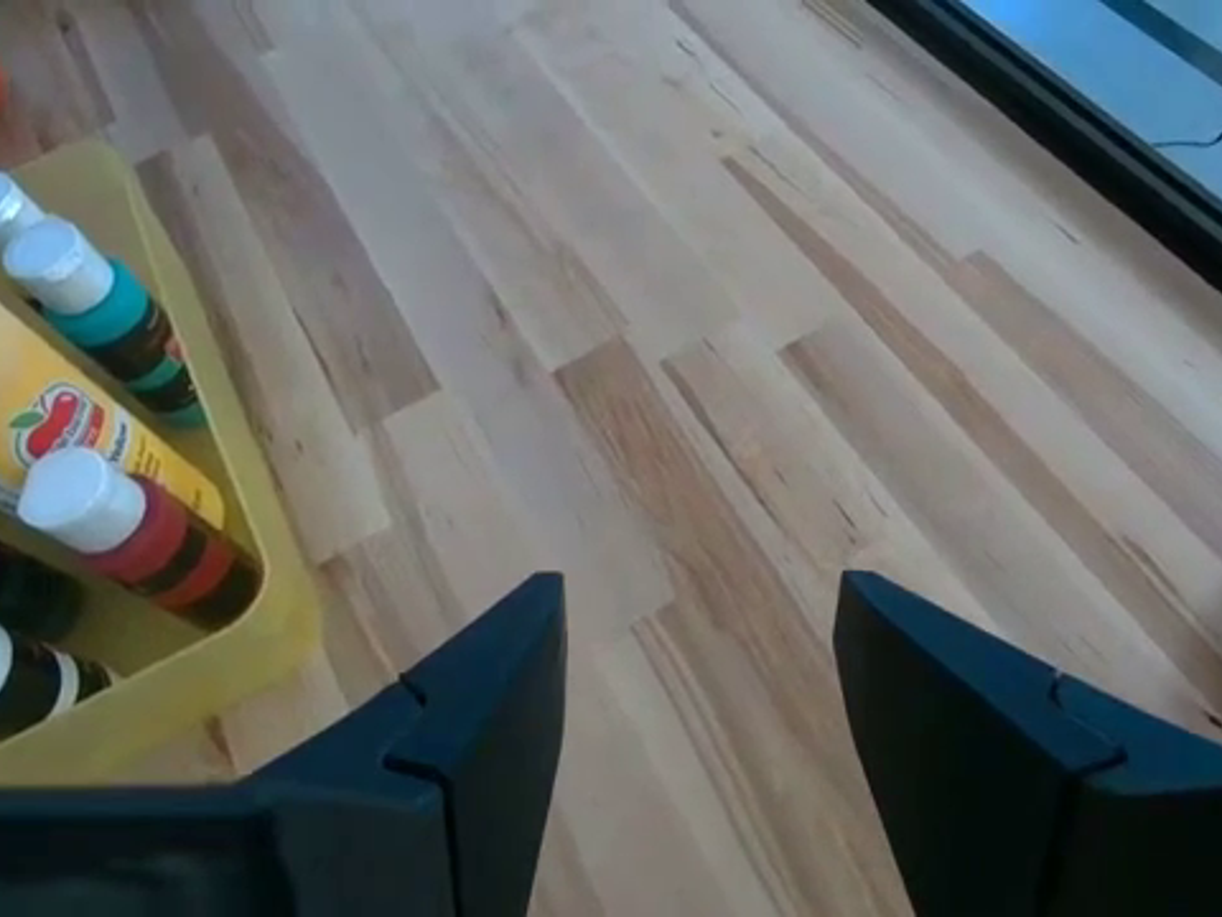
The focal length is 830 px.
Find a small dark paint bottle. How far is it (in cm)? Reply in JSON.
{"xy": [100, 508], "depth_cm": 24.2}
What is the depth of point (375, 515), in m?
0.341
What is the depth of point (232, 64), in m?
0.486
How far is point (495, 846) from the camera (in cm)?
6.9
